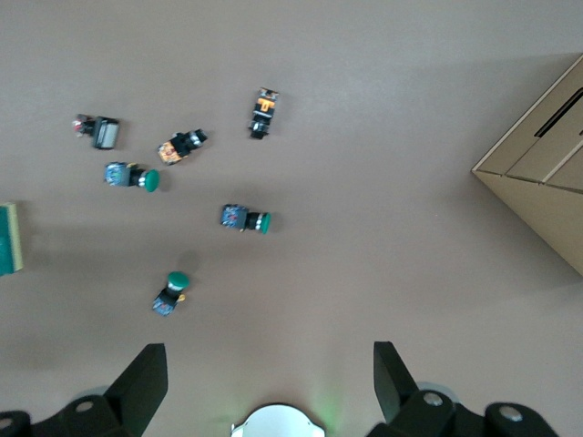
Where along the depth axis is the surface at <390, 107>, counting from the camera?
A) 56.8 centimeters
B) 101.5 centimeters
A) 56.8 centimeters
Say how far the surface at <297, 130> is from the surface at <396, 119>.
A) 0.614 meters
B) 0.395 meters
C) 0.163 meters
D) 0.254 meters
C) 0.163 meters
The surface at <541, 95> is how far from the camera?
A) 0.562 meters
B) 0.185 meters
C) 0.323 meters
A) 0.562 meters
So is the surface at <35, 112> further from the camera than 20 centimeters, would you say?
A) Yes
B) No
A) Yes
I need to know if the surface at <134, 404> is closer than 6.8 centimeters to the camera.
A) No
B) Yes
A) No
